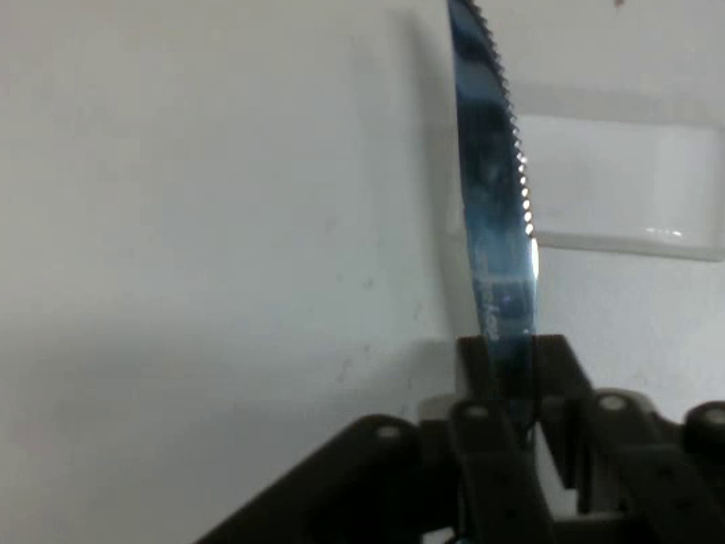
How far back from the lens is the surface at column 280, row 335 (centimetres)? Roughly is fine. Format: JSON
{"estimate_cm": 23}

what depth is the surface at column 284, row 332 at
In centimetres, please. Roughly is fine. Format: JSON
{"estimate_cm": 23}

Which is further into the scene, the surface at column 656, row 427 or the serrated steel knife located at column 494, row 225? Format: JSON
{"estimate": "serrated steel knife located at column 494, row 225"}

I'd like to know which is nearer the camera: the surface at column 472, row 416 or the surface at column 378, row 212. Format: JSON
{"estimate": "surface at column 472, row 416"}

the depth at the surface at column 453, row 207 (centimetres)? Roughly is fine. Format: JSON
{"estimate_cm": 23}

Now find how far the serrated steel knife located at column 494, row 225 is from the surface at column 472, row 416. In centimetres, please. Roughly is fine. Format: JSON
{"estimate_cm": 6}

Estimate the camera's range to the surface at column 234, row 442. In centimetres, please. Roughly is fine. Format: JSON
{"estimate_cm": 23}

